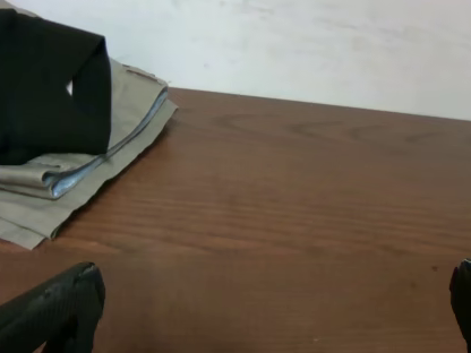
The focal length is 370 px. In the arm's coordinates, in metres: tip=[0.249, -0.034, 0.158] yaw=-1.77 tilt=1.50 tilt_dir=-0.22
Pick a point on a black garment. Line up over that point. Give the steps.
Black garment: pixel (0, 59)
Where the gripper would land: below the image
Gap right in the image: about -0.243 m
Gap up in the image: about 0.262 m
Image right, in the arm's axes = (cos(yaw), sin(yaw)) = (cos(-1.77), sin(-1.77)) = (-0.198, -0.980)
Image up, in the arm's axes = (-sin(yaw), cos(yaw)) = (0.980, -0.198)
Move = gap right * image right + gap up * image up = -0.243 * (-0.198, -0.980) + 0.262 * (0.980, -0.198) = (0.305, 0.186) m
New position = tip + move = (0.249, -0.034) + (0.305, 0.186) = (0.554, 0.152) m
Length of the move = sqrt(0.305^2 + 0.186^2) = 0.357 m
Lined up before moving (within 0.02 m)? 0.357 >= 0.02, so no
